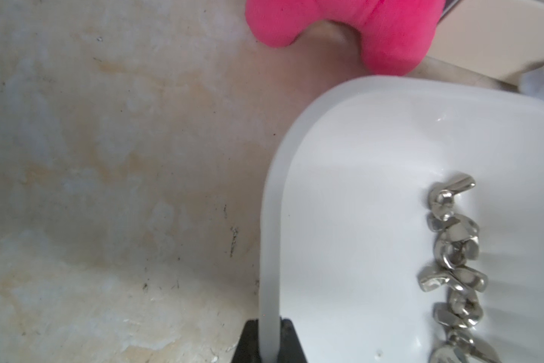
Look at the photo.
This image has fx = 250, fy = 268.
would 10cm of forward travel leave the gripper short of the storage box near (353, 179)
No
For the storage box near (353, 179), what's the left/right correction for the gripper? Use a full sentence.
The sideways correction needed to align the end effector with the storage box near (353, 179) is 0.049m to the right.
